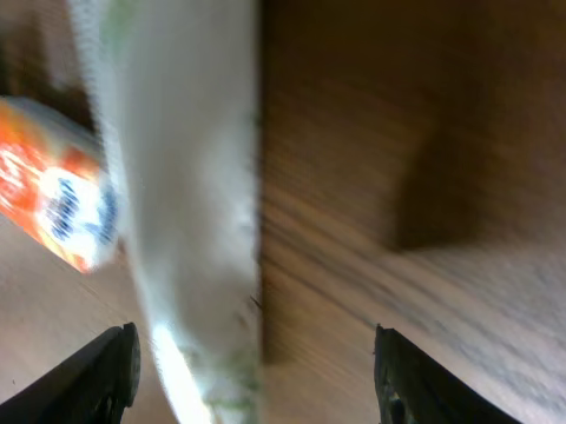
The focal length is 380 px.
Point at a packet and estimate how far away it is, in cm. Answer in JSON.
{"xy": [44, 178], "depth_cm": 15.1}
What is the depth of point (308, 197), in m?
0.126
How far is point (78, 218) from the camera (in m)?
0.151
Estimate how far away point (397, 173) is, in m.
0.110
